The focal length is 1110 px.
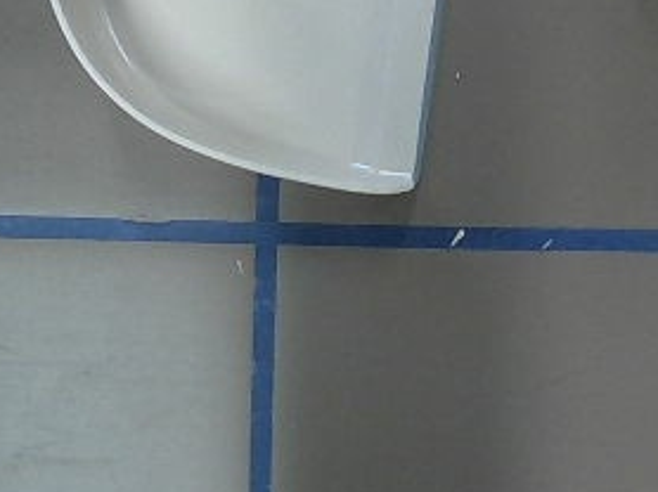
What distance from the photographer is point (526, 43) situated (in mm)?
481

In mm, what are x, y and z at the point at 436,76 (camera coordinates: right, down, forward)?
(45, -72, 479)

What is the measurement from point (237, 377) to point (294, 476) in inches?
2.01

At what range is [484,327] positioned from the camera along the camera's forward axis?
48.9 cm

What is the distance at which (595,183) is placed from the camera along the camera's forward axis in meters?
0.488

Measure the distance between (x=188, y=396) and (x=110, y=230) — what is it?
0.080 metres

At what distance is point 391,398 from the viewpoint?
19.22 inches

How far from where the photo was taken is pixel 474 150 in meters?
0.483

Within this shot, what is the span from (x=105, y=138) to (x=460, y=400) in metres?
0.192

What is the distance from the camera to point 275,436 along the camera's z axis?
486 mm

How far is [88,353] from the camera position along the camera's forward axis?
47.7cm

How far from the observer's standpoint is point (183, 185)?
1.556 ft

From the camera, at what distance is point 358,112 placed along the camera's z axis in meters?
0.474

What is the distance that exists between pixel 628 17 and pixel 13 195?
0.272 metres

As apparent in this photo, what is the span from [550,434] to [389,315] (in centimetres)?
8.8

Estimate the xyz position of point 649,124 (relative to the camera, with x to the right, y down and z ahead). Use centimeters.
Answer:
(13.5, -5.1, 48.8)

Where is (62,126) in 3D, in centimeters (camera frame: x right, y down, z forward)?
(-11.4, -5.2, 46.8)
